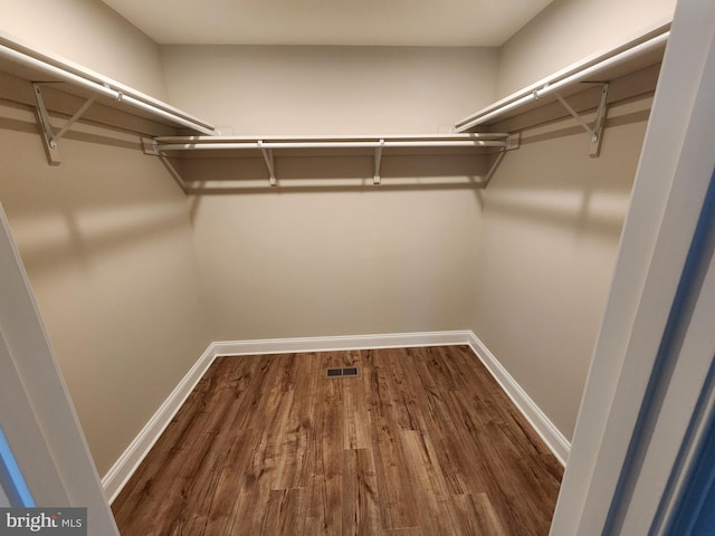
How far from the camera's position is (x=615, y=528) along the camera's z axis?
0.48 metres

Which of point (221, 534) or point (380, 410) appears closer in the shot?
point (221, 534)

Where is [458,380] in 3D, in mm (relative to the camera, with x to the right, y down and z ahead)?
(739, 820, 2119)

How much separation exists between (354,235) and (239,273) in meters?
0.96

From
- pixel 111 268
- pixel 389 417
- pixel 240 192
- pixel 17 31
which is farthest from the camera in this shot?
pixel 240 192

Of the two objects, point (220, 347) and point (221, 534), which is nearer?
point (221, 534)

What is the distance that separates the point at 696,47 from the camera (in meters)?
0.33

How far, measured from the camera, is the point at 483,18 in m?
1.63

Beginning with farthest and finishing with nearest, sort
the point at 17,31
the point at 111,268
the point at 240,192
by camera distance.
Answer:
1. the point at 240,192
2. the point at 111,268
3. the point at 17,31

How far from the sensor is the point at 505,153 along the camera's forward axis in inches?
76.7

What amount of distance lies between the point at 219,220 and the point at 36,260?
1.16 meters

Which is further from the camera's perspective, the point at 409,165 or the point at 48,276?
the point at 409,165

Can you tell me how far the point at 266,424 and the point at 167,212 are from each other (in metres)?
1.47

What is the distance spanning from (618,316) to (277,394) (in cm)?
198

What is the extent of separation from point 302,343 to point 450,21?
95.6 inches

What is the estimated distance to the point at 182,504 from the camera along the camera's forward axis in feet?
4.31

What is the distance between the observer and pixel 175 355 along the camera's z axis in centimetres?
192

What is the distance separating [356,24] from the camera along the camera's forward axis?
1673 mm

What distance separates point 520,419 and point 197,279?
2425 millimetres

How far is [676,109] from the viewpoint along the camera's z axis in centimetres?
35

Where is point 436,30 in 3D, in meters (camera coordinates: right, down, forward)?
(0.48, -1.44, 1.75)

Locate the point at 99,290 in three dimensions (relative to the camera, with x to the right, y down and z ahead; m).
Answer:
(-1.19, 0.11, 1.34)

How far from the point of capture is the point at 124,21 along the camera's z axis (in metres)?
1.57
